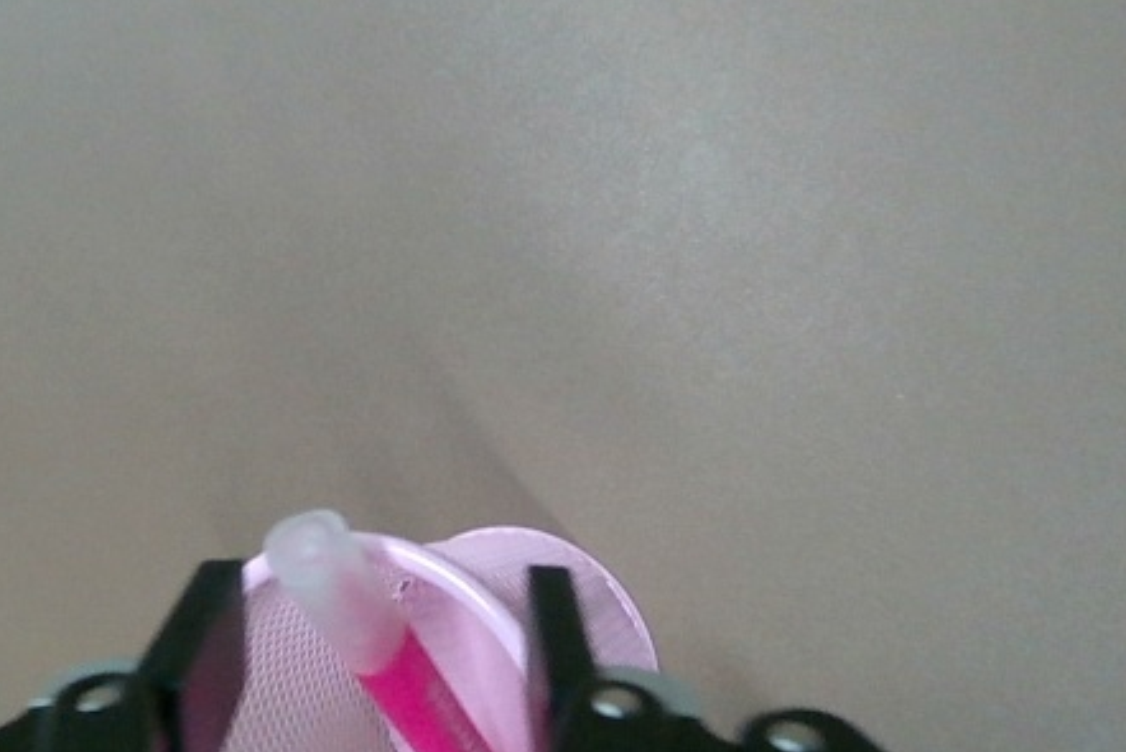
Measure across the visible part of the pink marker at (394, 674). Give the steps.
Real size ≈ 1.4 cm
Edge pixels: (368, 692), (427, 652)
Apparent size = √((427 - 368)² + (692 - 652)²) = 71 px
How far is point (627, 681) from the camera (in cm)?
12.5
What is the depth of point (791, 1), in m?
0.268
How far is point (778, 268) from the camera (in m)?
0.257
